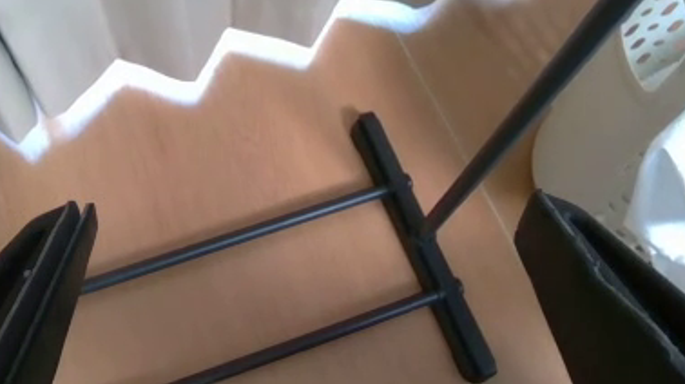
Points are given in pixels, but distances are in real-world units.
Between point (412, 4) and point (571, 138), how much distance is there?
36.4 cm

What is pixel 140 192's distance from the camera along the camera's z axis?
0.825m

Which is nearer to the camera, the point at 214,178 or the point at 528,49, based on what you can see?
the point at 214,178

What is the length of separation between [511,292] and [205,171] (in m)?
0.467

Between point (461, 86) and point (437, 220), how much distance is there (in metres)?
0.317

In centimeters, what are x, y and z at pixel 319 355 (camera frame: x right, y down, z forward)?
(-3.1, 21.5, 76.6)

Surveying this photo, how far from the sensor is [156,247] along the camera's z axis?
794 millimetres

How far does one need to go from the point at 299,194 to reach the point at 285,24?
26.2cm

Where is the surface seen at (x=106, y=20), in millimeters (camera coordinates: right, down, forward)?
(-323, -234, 791)

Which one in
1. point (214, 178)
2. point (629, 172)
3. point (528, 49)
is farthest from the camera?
point (528, 49)

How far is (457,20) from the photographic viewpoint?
3.475ft

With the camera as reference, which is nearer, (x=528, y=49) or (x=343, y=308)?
(x=343, y=308)

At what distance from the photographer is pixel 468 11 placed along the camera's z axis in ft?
3.514

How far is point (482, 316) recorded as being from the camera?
32.69 inches

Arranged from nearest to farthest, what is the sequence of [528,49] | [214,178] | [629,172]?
[629,172], [214,178], [528,49]

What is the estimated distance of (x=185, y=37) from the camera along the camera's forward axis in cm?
81.7

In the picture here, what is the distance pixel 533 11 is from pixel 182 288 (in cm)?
76.2

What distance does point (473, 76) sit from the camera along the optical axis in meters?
1.011

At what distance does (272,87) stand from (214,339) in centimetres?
40.7

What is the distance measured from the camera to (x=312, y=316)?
31.02 inches

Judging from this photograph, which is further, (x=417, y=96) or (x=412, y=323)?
(x=417, y=96)

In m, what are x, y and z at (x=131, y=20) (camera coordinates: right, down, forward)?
(-0.285, -0.230, 0.785)

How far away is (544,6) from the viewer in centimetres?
110.4
